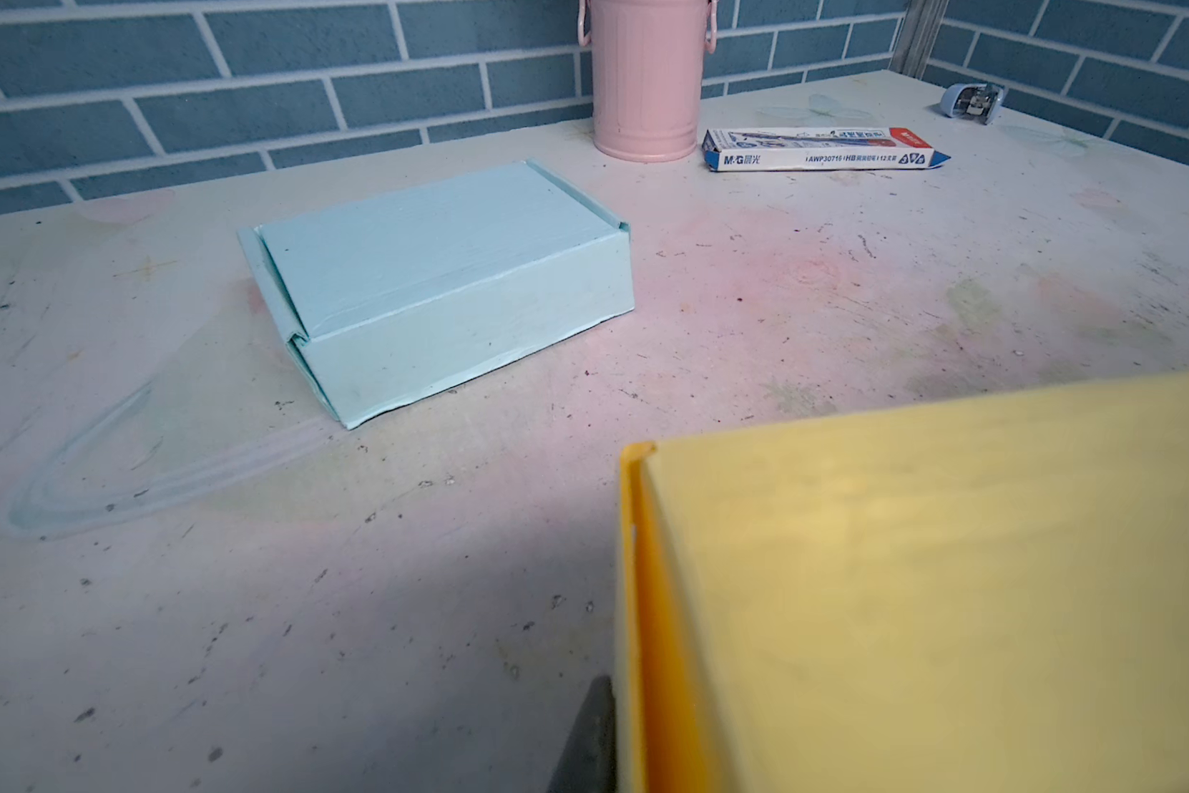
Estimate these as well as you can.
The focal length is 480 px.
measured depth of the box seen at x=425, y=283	20.6 centimetres
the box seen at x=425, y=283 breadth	15.5 centimetres
